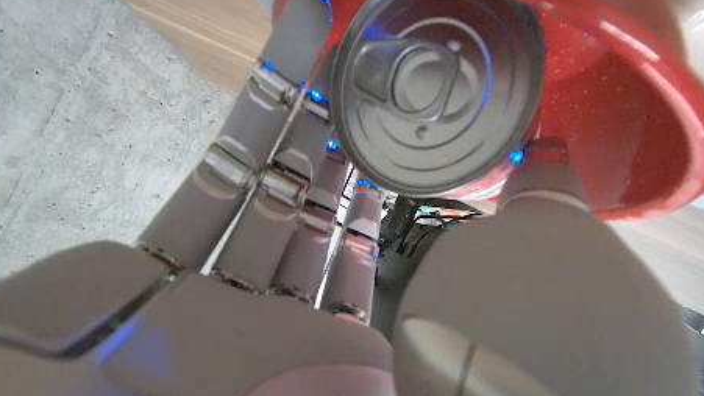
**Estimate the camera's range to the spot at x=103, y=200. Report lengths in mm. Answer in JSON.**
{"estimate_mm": 462}

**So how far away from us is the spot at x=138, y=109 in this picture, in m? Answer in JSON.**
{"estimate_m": 0.459}

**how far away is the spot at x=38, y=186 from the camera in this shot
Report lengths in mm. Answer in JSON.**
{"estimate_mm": 376}

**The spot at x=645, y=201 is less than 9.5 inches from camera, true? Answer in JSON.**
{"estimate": true}

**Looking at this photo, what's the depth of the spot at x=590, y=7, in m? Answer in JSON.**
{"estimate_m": 0.071}

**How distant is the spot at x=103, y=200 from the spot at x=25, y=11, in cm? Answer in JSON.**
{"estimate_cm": 21.9}

